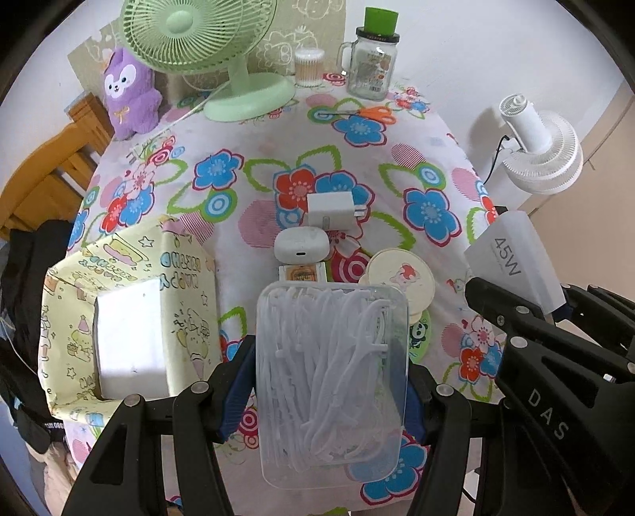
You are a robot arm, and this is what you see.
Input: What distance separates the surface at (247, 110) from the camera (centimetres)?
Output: Estimated at 32.4 centimetres.
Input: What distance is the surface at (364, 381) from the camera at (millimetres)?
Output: I'd say 88 millimetres.
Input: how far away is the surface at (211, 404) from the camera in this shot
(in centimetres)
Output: Around 6.7 centimetres.
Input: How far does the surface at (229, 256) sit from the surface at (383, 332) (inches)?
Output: About 8.0 inches apart.
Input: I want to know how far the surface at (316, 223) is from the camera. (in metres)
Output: Approximately 0.243 metres.
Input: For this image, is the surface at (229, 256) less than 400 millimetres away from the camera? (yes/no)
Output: Yes.
